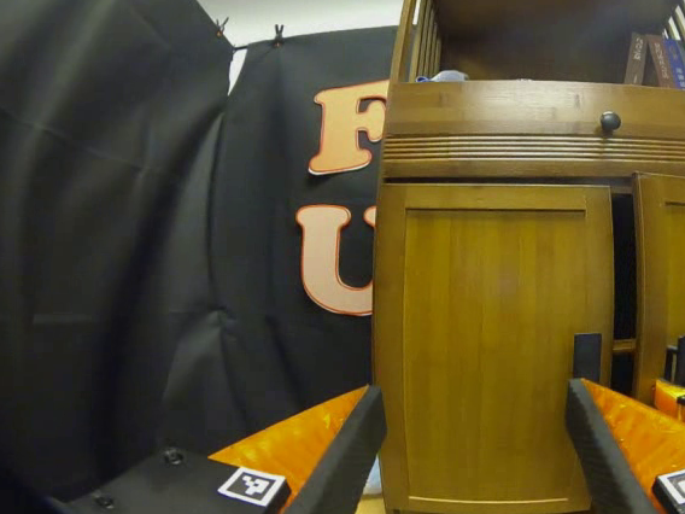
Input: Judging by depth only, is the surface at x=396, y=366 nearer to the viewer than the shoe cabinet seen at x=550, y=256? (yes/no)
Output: no
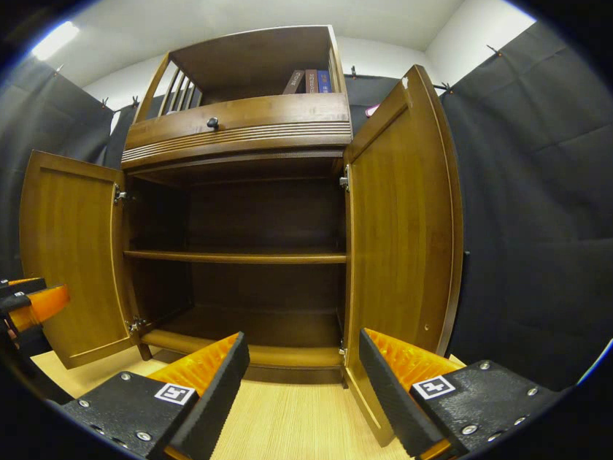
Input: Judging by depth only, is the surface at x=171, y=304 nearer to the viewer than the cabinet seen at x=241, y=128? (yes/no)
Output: no
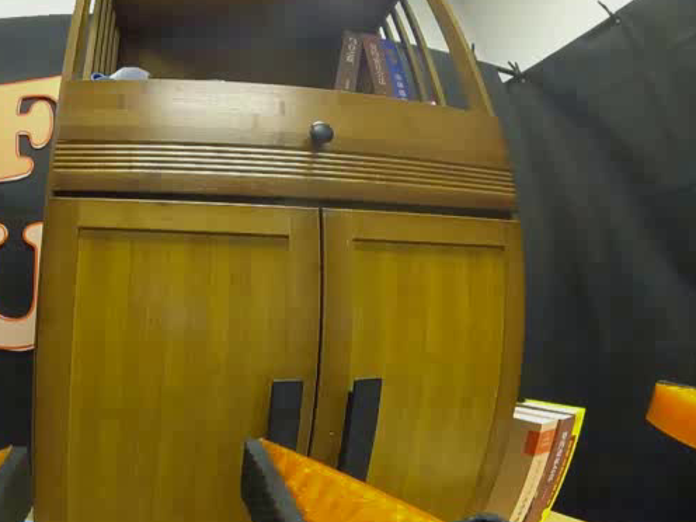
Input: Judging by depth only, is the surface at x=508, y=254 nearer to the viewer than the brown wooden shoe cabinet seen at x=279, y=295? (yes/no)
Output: no
